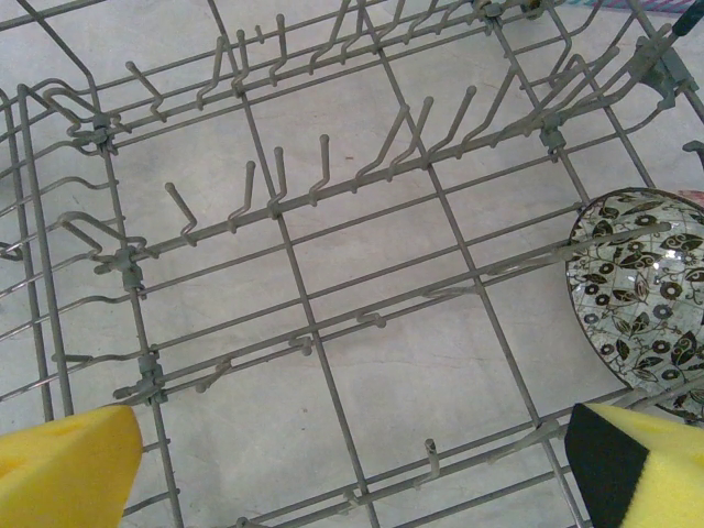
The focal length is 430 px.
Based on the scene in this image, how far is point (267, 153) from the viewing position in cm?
35.1

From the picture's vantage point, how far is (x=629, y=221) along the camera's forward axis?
0.244m

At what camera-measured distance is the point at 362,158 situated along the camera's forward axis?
1.128 feet

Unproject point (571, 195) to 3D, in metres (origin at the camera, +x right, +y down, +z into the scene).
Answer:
(0.170, -0.053, 0.325)

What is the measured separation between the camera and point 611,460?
79mm

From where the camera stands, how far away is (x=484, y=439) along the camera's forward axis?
28.0 centimetres

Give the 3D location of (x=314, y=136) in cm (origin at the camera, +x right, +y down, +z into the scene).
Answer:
(-2.7, -10.5, 35.2)

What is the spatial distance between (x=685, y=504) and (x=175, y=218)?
0.340 m

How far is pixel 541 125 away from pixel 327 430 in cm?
25.4

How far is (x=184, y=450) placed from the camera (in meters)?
0.291

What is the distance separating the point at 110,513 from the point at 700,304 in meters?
0.287

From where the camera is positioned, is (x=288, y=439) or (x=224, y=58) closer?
(x=288, y=439)

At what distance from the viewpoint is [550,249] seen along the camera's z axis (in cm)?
27.3

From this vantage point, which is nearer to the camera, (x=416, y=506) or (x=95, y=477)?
(x=95, y=477)

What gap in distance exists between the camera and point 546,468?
276 mm

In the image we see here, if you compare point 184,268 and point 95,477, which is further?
point 184,268

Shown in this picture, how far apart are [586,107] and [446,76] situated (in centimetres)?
11.5

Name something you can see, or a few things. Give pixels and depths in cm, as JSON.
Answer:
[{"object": "grey leaf-patterned bowl", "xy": [644, 292], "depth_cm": 25.9}, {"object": "dish rack", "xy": [286, 237], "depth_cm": 30.0}]
